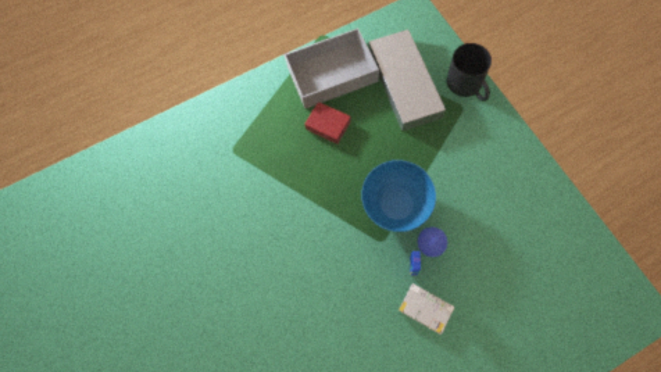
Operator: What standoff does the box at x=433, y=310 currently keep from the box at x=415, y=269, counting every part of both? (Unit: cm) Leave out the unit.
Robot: 2
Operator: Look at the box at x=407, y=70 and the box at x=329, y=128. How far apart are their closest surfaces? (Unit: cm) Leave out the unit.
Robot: 10
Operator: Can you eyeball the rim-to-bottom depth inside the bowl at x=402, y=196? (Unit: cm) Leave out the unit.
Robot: 6
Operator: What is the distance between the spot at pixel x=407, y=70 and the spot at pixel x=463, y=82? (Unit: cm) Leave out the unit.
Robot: 12
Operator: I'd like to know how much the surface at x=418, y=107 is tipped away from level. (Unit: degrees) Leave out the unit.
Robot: 0
